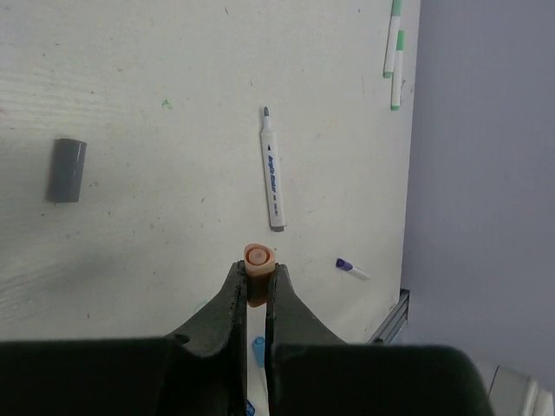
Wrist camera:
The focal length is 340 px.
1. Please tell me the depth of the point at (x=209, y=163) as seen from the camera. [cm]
That's 24.4 cm.
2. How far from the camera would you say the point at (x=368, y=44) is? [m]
Roughly 0.453 m.
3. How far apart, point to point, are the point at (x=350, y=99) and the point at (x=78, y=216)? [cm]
The distance is about 34.8 cm.
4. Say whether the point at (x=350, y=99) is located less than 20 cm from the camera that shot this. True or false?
false
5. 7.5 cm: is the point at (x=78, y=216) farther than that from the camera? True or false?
true
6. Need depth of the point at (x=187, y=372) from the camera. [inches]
Its depth is about 1.4 in.
